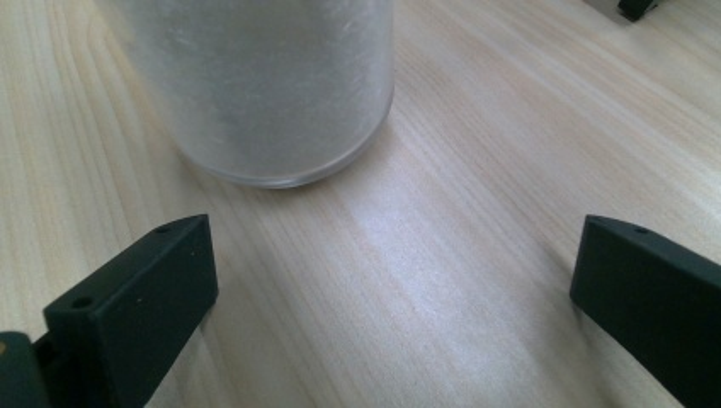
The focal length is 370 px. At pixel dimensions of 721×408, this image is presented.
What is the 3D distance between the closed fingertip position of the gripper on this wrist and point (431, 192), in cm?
3.6

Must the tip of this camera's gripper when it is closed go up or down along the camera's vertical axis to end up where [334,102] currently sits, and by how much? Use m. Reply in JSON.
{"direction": "up", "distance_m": 0.038}

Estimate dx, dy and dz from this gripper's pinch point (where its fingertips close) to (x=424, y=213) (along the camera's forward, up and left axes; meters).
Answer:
(0.025, 0.003, -0.015)

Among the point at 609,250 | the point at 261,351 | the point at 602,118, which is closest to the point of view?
the point at 609,250

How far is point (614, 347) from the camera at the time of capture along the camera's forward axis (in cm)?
10.9

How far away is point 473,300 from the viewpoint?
123mm

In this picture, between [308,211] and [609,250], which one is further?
[308,211]

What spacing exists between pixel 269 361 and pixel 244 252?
3.8 cm

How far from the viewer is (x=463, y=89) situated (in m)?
0.166

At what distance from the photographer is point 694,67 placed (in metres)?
0.179

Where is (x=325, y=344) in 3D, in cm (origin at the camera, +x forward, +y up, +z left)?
(11.5, -4.4, 1.1)

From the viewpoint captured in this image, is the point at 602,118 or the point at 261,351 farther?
the point at 602,118

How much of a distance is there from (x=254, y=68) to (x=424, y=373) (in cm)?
10.0

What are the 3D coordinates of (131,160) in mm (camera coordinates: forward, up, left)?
(147, 17, 91)

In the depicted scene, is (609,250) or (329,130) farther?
(329,130)

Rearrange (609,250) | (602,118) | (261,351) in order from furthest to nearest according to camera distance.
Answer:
(602,118) > (261,351) > (609,250)

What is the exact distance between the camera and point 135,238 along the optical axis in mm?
134

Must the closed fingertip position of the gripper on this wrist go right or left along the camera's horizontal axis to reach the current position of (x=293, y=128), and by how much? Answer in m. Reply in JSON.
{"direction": "left", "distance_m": 0.030}

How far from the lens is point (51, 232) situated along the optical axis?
13.3 cm

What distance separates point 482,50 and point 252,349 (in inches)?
6.47

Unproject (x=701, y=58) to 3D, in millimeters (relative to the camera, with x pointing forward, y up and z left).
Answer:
(182, 72, -169)

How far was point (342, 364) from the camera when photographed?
4.44 inches

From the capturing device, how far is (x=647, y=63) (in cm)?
17.9

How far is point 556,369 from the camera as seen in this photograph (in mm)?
114

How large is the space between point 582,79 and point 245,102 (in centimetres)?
15.6

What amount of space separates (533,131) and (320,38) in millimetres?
104

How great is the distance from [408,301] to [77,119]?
0.155 meters
